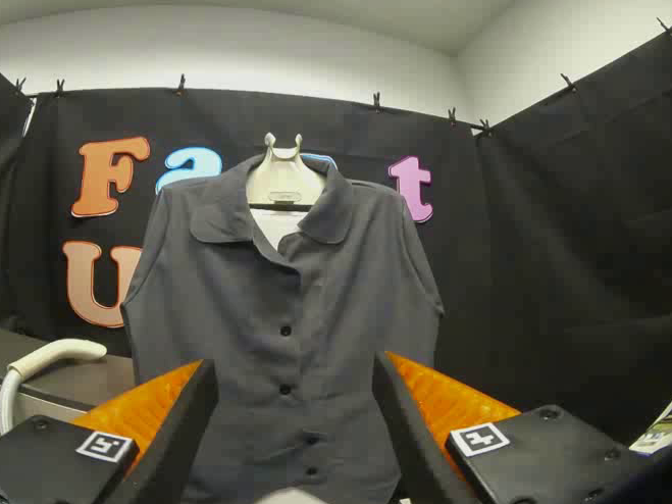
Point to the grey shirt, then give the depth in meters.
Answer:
(283, 324), 0.430 meters

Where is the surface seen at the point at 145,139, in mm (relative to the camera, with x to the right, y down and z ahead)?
(-688, -466, 1007)

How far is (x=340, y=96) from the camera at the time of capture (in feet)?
4.38

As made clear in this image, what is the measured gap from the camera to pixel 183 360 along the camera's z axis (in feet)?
1.25

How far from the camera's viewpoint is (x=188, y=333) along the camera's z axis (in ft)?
1.29

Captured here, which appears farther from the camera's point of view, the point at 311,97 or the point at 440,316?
the point at 311,97

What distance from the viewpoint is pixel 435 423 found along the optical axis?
0.10 meters

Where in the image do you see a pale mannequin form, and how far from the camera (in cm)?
(280, 177), 51.1 cm

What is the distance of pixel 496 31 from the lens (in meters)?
1.55

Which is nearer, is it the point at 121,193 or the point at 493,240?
the point at 121,193

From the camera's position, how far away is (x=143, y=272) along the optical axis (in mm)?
397

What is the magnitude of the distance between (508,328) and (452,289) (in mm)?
293

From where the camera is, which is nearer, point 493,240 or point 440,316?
point 440,316

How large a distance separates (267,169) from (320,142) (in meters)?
0.74

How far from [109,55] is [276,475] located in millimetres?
1914

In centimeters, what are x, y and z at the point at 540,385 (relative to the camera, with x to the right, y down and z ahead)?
(73.6, 54.8, 92.4)

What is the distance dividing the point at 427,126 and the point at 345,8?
1.16m

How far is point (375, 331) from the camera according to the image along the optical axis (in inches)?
17.97

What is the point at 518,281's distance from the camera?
1.13m
